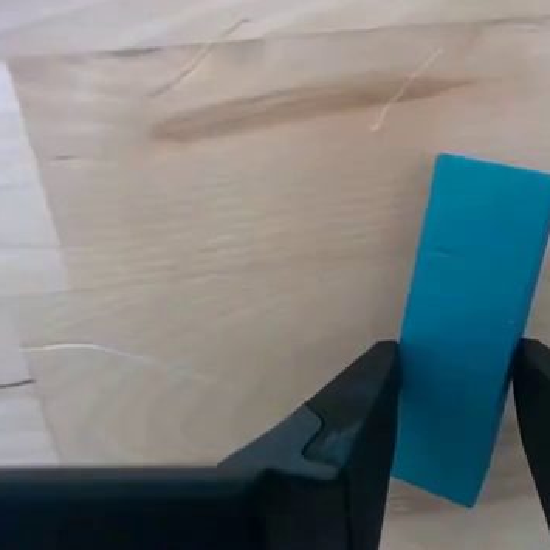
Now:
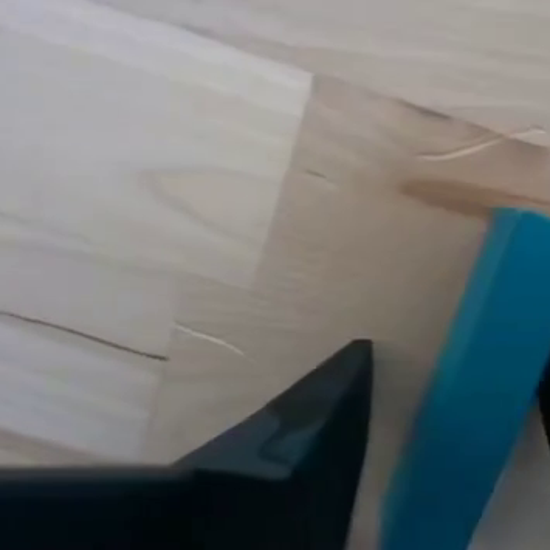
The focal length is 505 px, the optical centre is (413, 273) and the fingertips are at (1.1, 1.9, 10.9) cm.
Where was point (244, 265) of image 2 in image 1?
[52, 269]
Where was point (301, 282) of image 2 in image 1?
[113, 262]
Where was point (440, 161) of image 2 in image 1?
[173, 94]
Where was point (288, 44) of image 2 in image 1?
out of view
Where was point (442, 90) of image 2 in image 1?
[135, 24]
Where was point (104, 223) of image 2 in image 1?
out of view
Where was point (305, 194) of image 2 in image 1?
[68, 180]
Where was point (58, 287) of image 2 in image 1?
out of view
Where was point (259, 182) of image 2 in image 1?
[18, 188]
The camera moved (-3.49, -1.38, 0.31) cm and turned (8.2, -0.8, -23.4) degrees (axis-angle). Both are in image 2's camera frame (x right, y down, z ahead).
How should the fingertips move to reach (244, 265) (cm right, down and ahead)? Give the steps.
In image 1: (52, 269)
Lens distortion: small
With the camera's turn undone = (52, 269) rotated by (-8.2, 0.8, 23.4) degrees = (83, 200)
Shift in x = 83 - 244 = -161 px
Pixels from centre = 83 - 413 = -330 px
Depth = (focal length · move right - pixels from centre · move ahead) / shift = (505 · (-3.49) - (-330) · 0.31) / (-161) = (-1762.45 - (-102.3)) / (-161) = -1660.15 / (-161) = 10.3 cm
Right of the camera = (x - centre x) · depth / focal length = (244 - 413) · 10.3 / 505 = -3.4 cm
Down from the camera = (y - centre y) · depth / focal length = (265 - 273) · 10.3 / 505 = -0.2 cm
From the fingertips = (right, down, depth) - fingertips = (-3.4, -0.2, 10.3) - (1.1, 1.9, 10.9) = (-4.5, -2.1, -0.6) cm
Between the fingers? no
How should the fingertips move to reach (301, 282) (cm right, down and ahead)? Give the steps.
In image 1: (113, 262)
Lens distortion: small
With the camera's turn undone = (113, 262) rotated by (-8.2, 0.8, 23.4) degrees = (139, 217)
Shift in x = 139 - 301 = -162 px
Pixels from centre = 139 - 413 = -274 px
Depth = (focal length · move right - pixels from centre · move ahead) / shift = (505 · (-3.49) - (-274) · 0.31) / (-162) = (-1762.45 - (-84.94)) / (-162) = -1677.51 / (-162) = 10.4 cm
Right of the camera = (x - centre x) · depth / focal length = (301 - 413) · 10.4 / 505 = -2.3 cm
Down from the camera = (y - centre y) · depth / focal length = (282 - 273) · 10.4 / 505 = 0.2 cm
From the fingertips = (right, down, depth) - fingertips = (-2.3, 0.2, 10.4) - (1.1, 1.9, 10.9) = (-3.4, -1.7, -0.5) cm
Between the fingers? maybe
